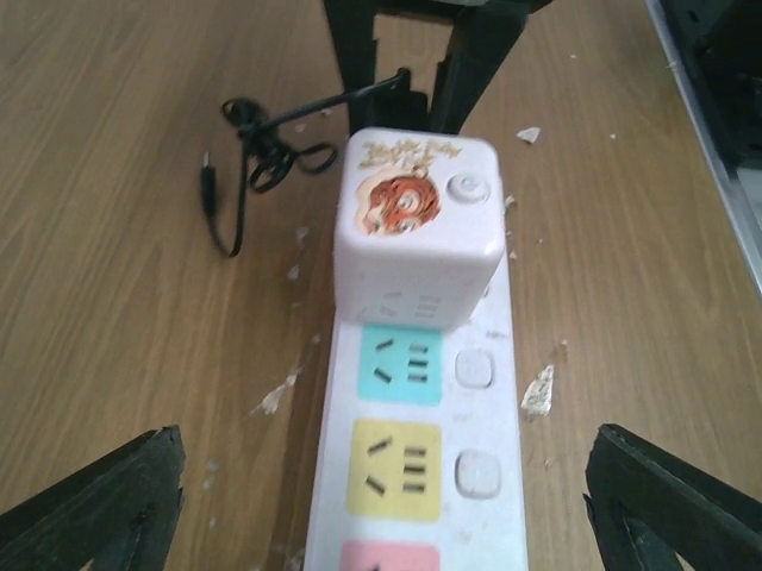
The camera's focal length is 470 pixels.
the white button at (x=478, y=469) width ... 1.6 centimetres
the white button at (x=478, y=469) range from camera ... 17.0 centimetres
